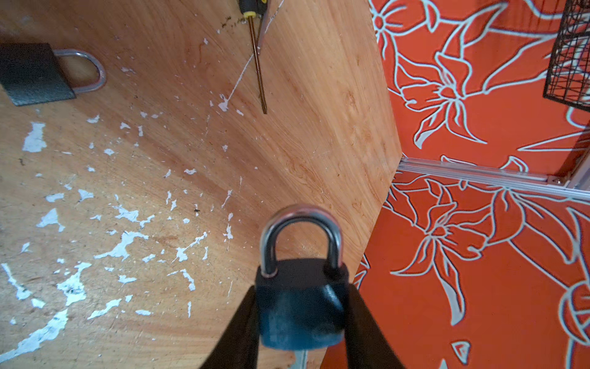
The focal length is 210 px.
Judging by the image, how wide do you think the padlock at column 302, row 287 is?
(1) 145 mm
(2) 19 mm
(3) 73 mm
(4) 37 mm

(4)

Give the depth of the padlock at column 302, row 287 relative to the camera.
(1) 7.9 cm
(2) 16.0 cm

(1)

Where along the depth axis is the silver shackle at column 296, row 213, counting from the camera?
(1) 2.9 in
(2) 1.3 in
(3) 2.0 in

(1)

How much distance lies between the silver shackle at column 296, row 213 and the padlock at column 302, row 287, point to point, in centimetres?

2.8 cm.

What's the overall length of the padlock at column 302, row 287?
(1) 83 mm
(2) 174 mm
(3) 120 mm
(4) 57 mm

(4)

